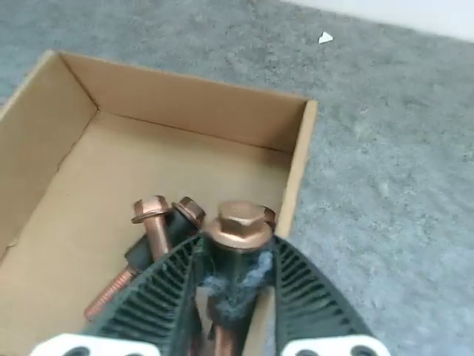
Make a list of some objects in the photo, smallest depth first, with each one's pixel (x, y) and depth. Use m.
cardboard box: [82, 139], 0.215 m
white paper scrap: [325, 37], 0.248 m

